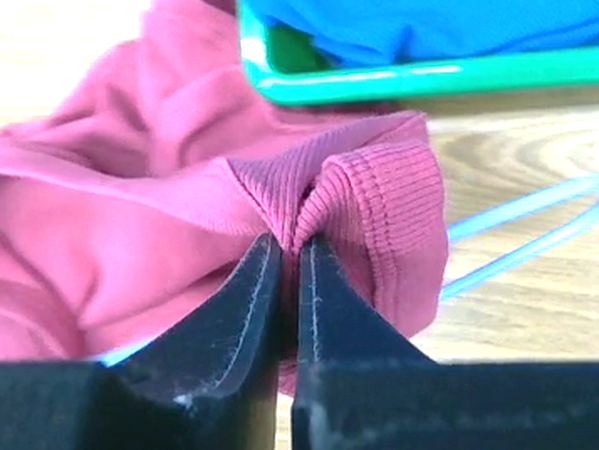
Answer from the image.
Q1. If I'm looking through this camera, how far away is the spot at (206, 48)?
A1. approximately 10.8 in

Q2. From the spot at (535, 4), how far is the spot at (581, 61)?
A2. approximately 1.2 in

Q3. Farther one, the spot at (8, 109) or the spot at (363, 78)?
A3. the spot at (8, 109)

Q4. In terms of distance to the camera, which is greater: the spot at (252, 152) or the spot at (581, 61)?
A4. the spot at (252, 152)

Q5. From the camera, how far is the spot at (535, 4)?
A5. approximately 8.7 in

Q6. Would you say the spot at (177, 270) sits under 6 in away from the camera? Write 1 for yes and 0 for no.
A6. 0

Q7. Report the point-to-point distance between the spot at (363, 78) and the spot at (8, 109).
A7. approximately 9.3 in

